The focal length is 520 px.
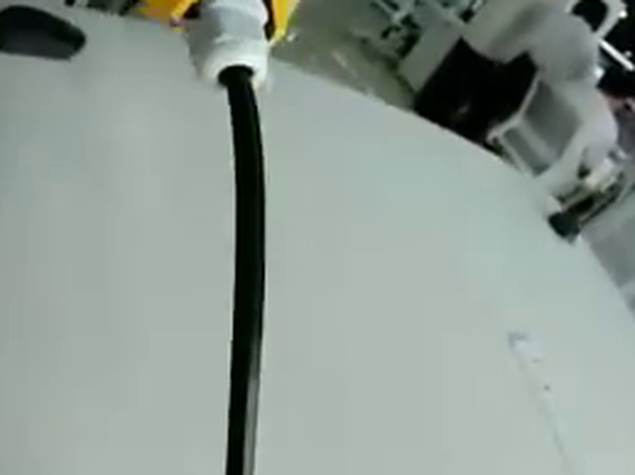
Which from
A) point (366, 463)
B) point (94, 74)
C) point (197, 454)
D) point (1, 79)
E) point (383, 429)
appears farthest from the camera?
point (94, 74)

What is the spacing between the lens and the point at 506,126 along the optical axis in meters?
2.922

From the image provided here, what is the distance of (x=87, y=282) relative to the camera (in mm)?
256

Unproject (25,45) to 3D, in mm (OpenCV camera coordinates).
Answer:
(-242, -181, 383)

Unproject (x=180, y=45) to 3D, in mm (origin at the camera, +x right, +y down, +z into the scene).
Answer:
(-148, -228, 561)

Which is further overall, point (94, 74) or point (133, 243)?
point (94, 74)

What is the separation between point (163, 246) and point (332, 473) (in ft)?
0.550

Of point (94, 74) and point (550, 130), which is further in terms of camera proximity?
point (550, 130)

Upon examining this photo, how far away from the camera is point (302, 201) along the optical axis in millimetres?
438

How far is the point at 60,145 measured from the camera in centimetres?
32.5

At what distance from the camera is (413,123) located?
0.812 metres

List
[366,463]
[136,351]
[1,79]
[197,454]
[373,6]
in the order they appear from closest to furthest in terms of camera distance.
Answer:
[197,454]
[136,351]
[366,463]
[1,79]
[373,6]

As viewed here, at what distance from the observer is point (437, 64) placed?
3928 millimetres

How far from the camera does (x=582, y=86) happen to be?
2580mm

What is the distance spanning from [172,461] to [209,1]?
19.1cm

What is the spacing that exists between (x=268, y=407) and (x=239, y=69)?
0.203m

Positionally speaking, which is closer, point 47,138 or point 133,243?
point 133,243

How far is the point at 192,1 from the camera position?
0.351 feet

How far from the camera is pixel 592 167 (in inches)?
107.85

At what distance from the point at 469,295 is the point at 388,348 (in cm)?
17.0

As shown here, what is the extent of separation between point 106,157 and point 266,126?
20.0 centimetres

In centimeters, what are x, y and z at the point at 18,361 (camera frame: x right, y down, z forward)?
(-13.4, 5.4, 20.2)
